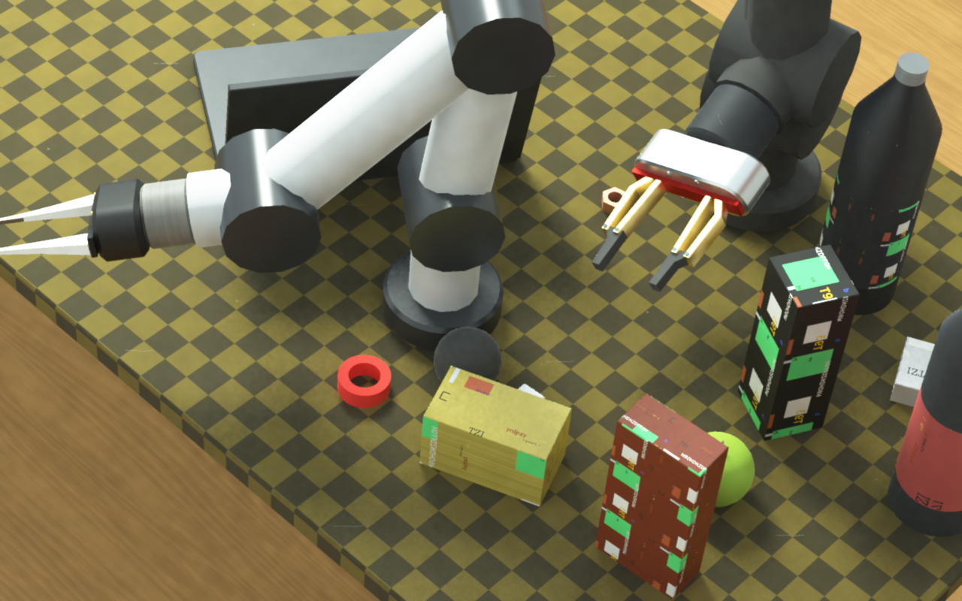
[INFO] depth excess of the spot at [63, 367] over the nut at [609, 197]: 0.7 m
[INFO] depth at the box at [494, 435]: 2.2 m
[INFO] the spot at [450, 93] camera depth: 2.1 m
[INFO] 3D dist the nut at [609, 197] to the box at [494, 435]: 0.4 m
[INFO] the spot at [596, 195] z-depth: 2.5 m
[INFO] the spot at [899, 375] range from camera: 2.4 m
